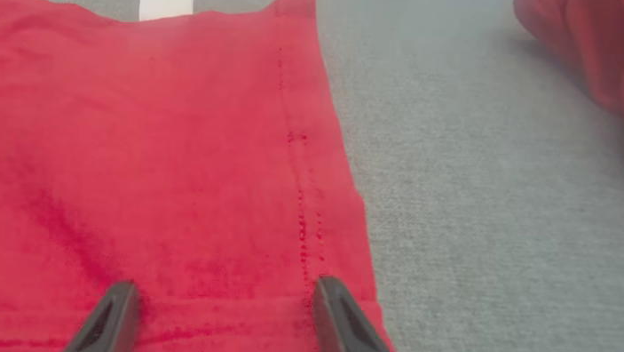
1. Can you estimate how far the spot at column 122, row 60 is from the spot at column 127, row 309? (in centimeters)
12.3
2. Can you estimate how far the spot at column 432, row 288 is from the spot at column 222, row 79? (in centimeters)
10.9
3. Can you estimate how far the spot at column 243, row 279 is from the spot at column 309, row 66? (in centimeters)
10.4
